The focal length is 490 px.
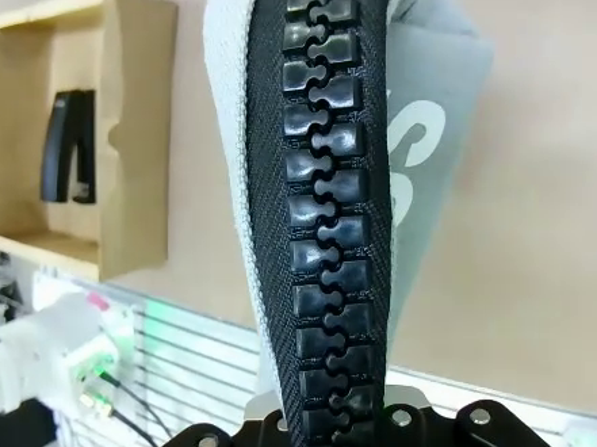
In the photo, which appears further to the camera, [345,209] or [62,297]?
[62,297]

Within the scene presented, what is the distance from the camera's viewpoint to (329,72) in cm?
6.9

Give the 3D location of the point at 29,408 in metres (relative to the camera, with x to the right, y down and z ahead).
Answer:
(-1.219, 0.822, 1.881)

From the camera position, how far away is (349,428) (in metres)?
0.080

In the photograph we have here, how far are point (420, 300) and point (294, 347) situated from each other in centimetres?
29.6

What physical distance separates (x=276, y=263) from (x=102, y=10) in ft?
1.218

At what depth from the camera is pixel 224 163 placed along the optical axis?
0.412m

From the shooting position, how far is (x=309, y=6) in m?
0.070

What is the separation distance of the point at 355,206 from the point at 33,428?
2397 millimetres

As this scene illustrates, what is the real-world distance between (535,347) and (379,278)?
309 millimetres

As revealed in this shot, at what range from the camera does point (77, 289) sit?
0.705 metres

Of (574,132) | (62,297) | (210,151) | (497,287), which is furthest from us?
(62,297)

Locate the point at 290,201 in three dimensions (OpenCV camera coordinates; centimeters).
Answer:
(-0.1, -0.3, 7.4)

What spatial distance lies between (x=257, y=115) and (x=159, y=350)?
650 mm

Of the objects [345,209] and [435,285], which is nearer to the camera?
[345,209]

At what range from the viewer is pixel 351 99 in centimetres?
6.9

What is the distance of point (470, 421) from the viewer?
0.098 m

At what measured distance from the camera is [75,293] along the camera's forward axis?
2.311 feet

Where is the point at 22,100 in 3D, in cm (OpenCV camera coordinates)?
(-29.6, -13.3, 46.1)

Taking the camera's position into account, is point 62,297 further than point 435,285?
Yes

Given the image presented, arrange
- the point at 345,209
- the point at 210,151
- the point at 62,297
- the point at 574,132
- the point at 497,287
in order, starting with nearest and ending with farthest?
the point at 345,209 < the point at 574,132 < the point at 497,287 < the point at 210,151 < the point at 62,297

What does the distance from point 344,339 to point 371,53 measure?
44mm

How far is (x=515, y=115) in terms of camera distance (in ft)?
1.019
